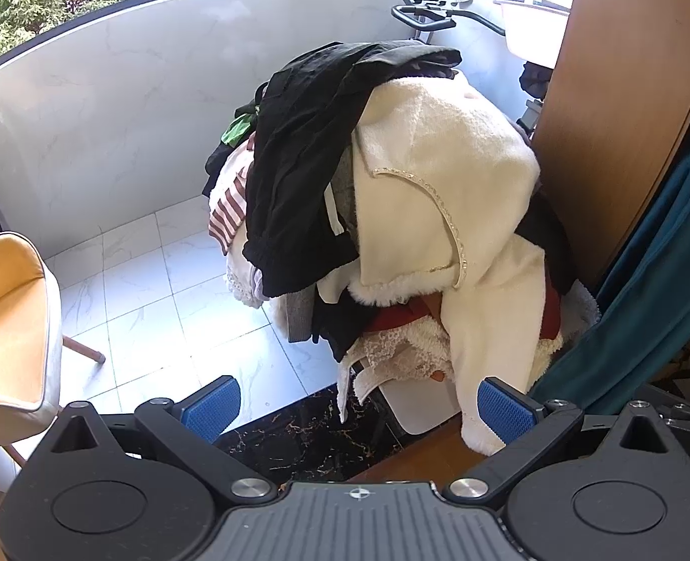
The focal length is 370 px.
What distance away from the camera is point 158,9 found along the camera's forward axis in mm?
701

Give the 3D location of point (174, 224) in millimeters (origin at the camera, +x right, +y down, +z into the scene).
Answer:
(-544, -180, 1088)

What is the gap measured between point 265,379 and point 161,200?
0.74 metres

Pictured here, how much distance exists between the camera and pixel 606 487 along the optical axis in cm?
5.1

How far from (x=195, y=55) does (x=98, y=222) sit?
623 mm

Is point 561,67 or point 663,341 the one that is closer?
point 663,341

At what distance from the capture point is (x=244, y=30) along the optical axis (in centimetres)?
88.3

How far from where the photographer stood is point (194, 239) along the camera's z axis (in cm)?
104.6

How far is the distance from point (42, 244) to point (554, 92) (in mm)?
1453

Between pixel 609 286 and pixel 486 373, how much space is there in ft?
0.81

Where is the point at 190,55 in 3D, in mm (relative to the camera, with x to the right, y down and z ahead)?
(-445, -640, 856)

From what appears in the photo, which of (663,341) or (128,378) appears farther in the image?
(128,378)

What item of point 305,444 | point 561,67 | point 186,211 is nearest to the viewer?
point 561,67

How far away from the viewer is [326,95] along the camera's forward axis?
371mm

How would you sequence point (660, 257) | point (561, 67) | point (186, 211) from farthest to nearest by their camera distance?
point (186, 211) → point (561, 67) → point (660, 257)

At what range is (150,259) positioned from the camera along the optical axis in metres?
0.99

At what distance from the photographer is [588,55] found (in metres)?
0.35

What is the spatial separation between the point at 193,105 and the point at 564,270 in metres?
1.06

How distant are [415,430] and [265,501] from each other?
35.6 centimetres

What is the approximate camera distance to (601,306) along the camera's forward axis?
0.45 metres

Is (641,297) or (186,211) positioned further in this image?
(186,211)

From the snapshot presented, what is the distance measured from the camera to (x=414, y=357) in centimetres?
42.4

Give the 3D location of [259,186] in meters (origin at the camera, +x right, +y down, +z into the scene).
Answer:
(-0.097, -0.107, 0.405)
